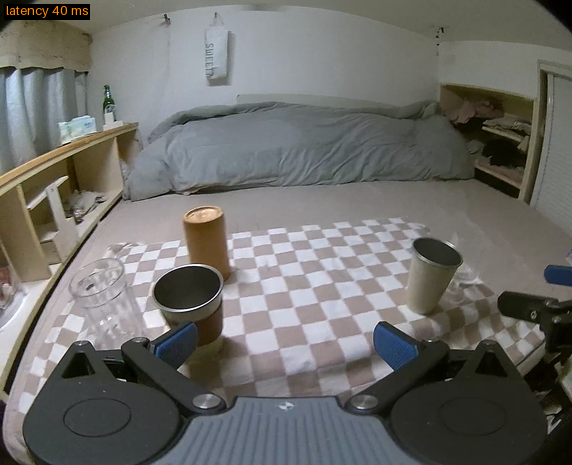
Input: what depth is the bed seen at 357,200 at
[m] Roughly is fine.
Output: ~1.02m
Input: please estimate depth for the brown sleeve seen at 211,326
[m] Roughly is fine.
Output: ~0.27m
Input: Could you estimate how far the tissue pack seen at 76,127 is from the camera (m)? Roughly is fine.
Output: ~0.77m
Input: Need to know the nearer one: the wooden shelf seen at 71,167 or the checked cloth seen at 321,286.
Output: the checked cloth
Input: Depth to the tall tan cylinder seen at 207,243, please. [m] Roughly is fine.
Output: ~0.40m
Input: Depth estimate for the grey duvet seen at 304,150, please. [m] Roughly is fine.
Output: ~1.16m
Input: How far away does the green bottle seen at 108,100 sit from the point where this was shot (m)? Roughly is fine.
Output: ~1.07m
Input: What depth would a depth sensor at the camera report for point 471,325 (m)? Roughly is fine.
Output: ~0.36m
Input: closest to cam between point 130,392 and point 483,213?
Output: point 130,392
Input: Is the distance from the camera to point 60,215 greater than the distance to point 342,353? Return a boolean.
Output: true
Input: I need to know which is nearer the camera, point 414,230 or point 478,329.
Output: point 478,329
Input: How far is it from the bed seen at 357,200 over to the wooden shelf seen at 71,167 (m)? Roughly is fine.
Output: ~1.30m
